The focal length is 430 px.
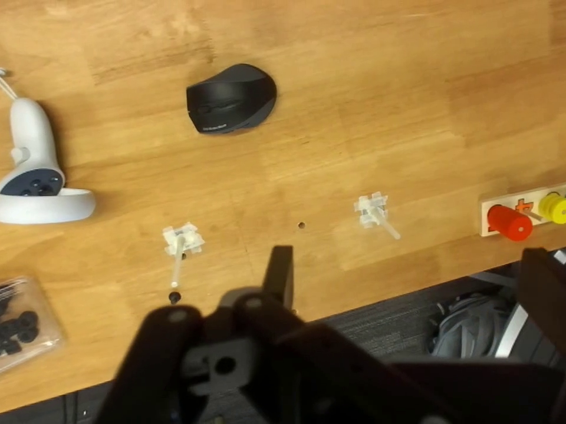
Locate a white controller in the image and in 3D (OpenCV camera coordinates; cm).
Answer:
(40, 171), at (-25.5, -4.3, 48.3)

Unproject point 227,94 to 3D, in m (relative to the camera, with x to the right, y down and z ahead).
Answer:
(-0.059, -0.129, 0.482)

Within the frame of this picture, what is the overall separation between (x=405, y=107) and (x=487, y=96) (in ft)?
0.379

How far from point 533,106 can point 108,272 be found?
0.602 meters

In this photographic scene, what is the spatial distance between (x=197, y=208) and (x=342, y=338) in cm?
47.9

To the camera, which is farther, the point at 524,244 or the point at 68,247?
the point at 524,244

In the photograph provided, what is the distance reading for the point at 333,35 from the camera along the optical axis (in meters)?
0.506

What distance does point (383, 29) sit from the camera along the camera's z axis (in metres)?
0.510

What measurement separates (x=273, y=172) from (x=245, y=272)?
143 mm

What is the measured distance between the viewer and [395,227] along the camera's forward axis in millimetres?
597

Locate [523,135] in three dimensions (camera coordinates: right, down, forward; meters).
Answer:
(0.334, -0.106, 0.575)

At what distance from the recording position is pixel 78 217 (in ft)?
1.563

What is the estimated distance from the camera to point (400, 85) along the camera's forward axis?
533 millimetres

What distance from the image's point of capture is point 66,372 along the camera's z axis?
60.7 centimetres

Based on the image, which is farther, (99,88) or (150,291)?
(150,291)

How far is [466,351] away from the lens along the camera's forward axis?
134.0 cm

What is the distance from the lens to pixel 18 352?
573 millimetres
